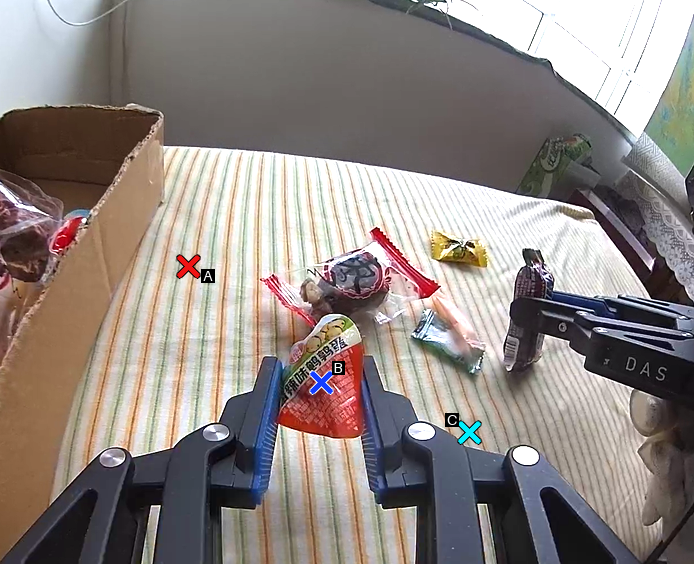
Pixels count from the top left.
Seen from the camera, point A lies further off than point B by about 82 millimetres.
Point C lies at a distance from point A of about 181 millimetres.
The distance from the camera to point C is 164 millimetres.
